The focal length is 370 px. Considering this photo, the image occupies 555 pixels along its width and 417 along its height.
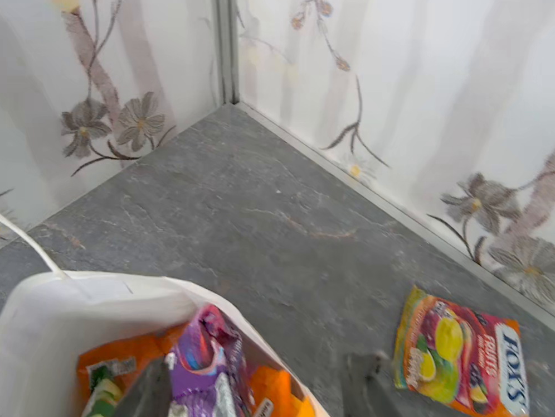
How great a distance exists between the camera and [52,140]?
54.3cm

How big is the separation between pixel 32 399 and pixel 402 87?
0.511 m

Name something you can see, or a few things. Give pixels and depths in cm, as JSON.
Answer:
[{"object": "paper bag", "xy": [28, 336], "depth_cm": 25.8}, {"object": "table", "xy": [224, 220], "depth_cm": 59.9}, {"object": "snacks", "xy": [213, 398], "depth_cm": 25.9}]

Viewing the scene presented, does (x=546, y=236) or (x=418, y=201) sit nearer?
(x=546, y=236)

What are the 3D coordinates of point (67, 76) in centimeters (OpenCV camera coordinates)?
(-30.4, -17.8, 50.4)

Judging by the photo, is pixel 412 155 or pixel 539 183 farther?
pixel 412 155

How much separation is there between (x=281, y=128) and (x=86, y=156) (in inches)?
14.07

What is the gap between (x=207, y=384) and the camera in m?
0.268

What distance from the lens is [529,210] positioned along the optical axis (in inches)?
19.65

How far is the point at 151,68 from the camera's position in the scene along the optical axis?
60.1 cm

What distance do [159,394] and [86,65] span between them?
54.8 centimetres

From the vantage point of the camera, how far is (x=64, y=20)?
1.508 feet

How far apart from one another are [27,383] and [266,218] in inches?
15.49

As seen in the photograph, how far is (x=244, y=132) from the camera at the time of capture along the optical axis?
27.85 inches

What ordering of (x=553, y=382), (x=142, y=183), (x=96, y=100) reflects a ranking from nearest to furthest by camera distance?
(x=553, y=382)
(x=96, y=100)
(x=142, y=183)

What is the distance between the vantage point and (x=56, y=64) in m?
0.483

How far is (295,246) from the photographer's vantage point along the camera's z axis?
582mm

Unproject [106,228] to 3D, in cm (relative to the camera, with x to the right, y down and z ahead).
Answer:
(-26.9, 2.8, 57.5)
